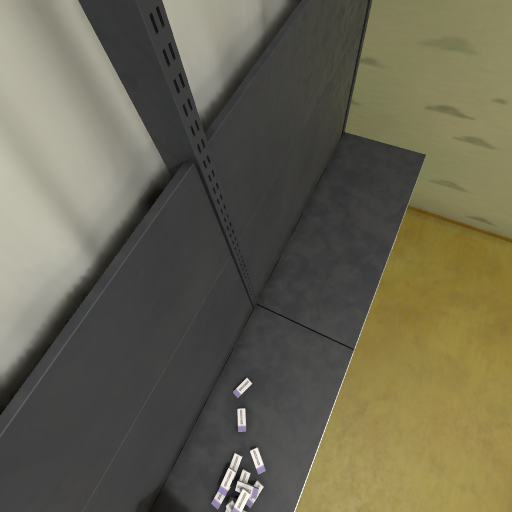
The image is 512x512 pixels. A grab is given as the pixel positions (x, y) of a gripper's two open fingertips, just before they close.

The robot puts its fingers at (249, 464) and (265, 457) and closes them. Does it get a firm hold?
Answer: Yes

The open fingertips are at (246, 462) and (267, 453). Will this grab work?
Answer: Yes

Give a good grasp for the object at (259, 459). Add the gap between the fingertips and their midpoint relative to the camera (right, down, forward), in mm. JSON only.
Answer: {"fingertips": [[249, 464], [265, 456]], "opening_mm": 50, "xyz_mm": [5, 590, 890]}

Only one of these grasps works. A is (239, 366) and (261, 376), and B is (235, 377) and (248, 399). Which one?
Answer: B

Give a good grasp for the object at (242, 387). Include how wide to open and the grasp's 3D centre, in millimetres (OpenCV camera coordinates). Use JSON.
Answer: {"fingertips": [[236, 378], [249, 396]], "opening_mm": 68, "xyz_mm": [-43, 416, 975]}

